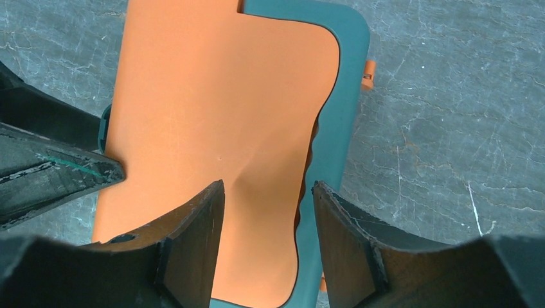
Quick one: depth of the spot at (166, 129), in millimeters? 170 mm
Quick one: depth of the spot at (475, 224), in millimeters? 314 mm
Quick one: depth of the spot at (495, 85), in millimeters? 305 mm
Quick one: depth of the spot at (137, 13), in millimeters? 166 mm
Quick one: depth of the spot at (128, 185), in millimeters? 173 mm
